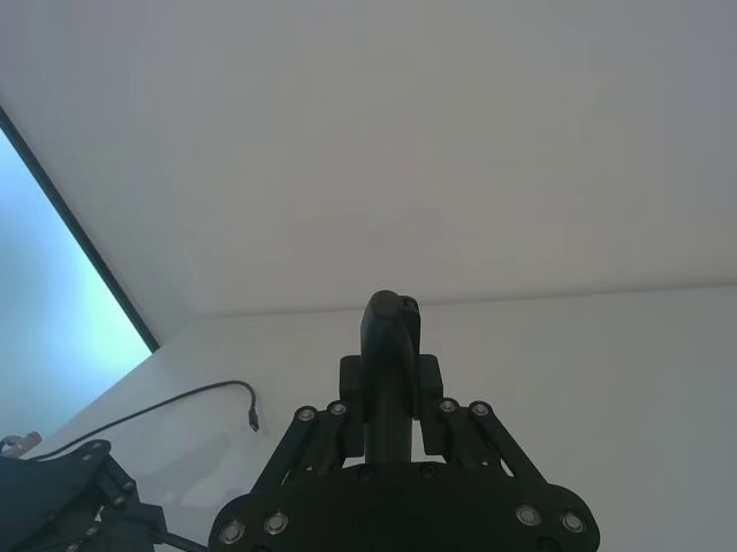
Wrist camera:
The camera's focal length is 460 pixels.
From the lens, the point at [548, 47] is about 368 millimeters away.
The point at [227, 367] appears at a camera distance of 623 millimeters.
The point at [653, 32] sits 336 millimeters from the camera.
